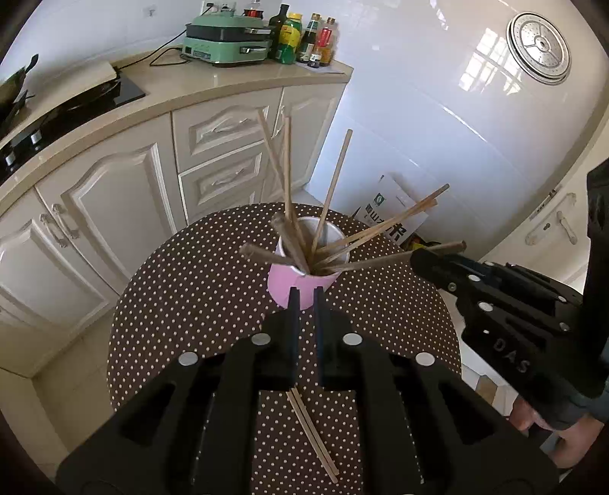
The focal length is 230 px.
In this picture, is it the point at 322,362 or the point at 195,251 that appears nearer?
the point at 322,362

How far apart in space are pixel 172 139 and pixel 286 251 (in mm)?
512

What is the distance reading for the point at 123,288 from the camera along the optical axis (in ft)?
2.337

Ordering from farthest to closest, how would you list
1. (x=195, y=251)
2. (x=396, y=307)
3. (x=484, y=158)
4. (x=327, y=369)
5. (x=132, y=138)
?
(x=484, y=158), (x=132, y=138), (x=396, y=307), (x=195, y=251), (x=327, y=369)

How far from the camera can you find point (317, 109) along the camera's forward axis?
3.037 feet

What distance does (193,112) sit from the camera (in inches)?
19.95

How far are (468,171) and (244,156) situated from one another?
895 mm

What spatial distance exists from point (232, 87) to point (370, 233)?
0.578m

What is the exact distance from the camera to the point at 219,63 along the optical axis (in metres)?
0.575

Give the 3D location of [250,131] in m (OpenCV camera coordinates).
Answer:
(-0.188, -0.361, 0.739)

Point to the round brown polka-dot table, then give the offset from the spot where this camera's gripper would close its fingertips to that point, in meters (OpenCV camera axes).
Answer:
[198, 297], offset (-0.143, 0.047, 0.156)

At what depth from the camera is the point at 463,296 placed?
9.9cm

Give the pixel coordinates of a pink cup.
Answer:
(293, 284)

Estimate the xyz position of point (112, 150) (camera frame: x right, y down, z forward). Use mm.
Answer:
(-450, -201, 384)

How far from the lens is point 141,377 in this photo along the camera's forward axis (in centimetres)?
19.9

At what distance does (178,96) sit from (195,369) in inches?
23.73

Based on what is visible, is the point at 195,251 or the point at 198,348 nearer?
the point at 198,348

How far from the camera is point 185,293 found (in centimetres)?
28.3

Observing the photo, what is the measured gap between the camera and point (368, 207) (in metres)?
1.029
